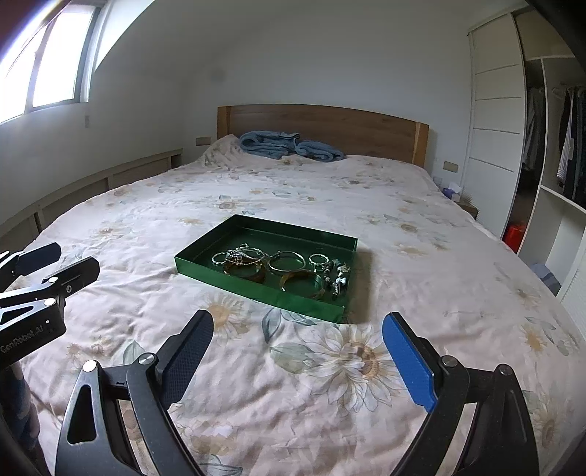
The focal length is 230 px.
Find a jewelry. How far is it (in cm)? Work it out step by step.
Pixel: (277, 255)
Opposite edges: (266, 261), (305, 261)
Apparent size = 305 - 266 = 39 px
True size ~ 7.5 cm
Distance = focal length * true size / apparent size = 230 * 7.5 / 39 = 44.2 cm
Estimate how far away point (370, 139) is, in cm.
163.4
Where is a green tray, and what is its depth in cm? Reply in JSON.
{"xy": [273, 237], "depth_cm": 51.9}
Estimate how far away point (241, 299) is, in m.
0.332
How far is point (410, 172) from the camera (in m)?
1.374
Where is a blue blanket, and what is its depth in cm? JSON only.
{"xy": [269, 144], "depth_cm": 147.1}
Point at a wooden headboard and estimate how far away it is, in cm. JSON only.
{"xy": [355, 131], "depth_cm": 162.8}
